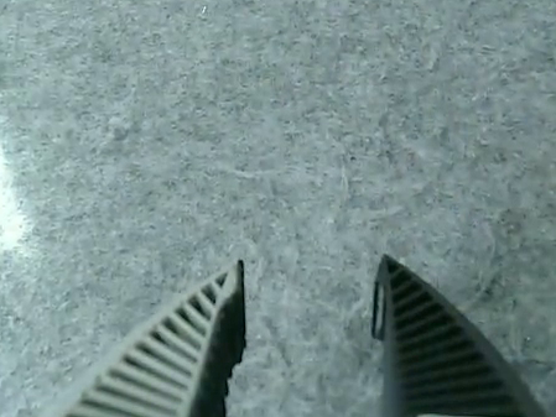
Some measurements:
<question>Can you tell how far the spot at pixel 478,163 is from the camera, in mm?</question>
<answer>215</answer>
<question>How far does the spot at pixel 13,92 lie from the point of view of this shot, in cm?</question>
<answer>25.7</answer>
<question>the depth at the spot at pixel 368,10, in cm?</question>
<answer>25.9</answer>
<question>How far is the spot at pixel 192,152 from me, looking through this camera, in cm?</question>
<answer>23.1</answer>
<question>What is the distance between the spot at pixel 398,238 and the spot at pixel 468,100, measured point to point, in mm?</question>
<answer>69</answer>
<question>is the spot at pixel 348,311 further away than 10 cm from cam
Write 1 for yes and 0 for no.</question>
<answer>1</answer>
